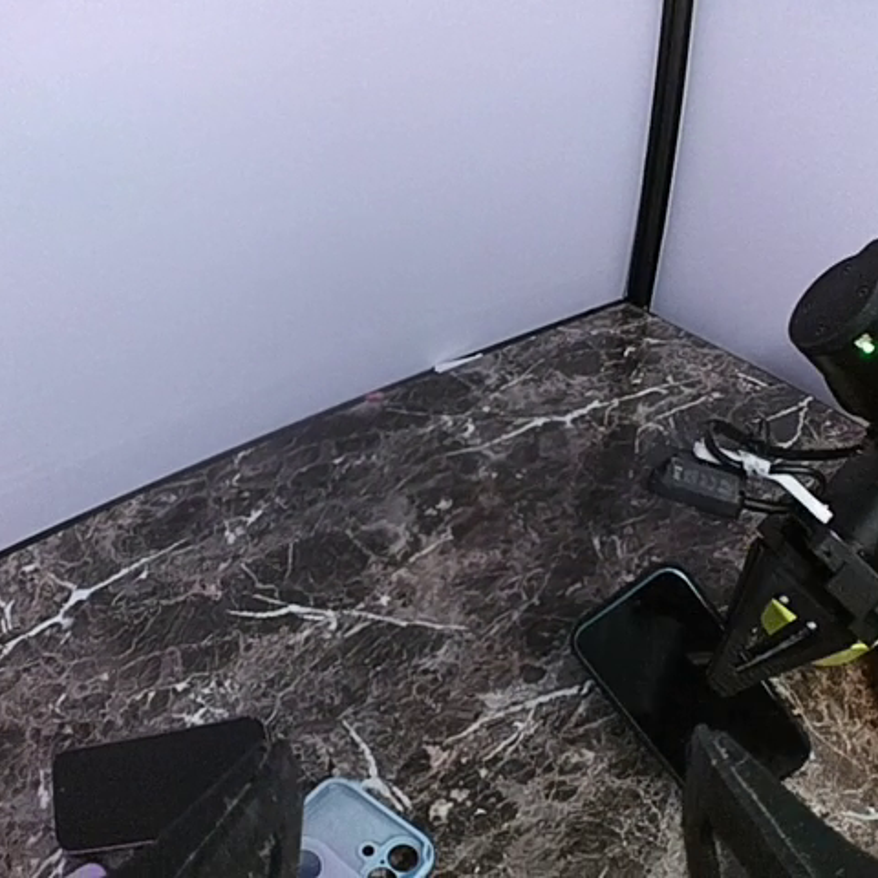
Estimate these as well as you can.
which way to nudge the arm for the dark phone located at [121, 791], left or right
From the hand's current position, the dark phone located at [121, 791] is to the left.
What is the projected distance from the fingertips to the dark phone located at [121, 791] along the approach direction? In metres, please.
Ignoring sideways offset, the dark phone located at [121, 791] is ahead of the fingertips along the tool axis by 0.116 metres.
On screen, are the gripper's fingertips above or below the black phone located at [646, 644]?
In the 2D image, the gripper's fingertips are below the black phone located at [646, 644].
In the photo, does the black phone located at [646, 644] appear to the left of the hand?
No
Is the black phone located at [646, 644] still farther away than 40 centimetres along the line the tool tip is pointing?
No
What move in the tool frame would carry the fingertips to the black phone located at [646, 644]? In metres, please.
The hand-frame displacement from the fingertips to the black phone located at [646, 644] is 0.099 metres to the right, 0.175 metres down and 0.221 metres forward.
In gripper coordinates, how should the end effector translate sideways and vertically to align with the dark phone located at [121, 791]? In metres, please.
To line the gripper up with the dark phone located at [121, 791] in its own frame, it should move 0.213 metres to the left and 0.217 metres down.
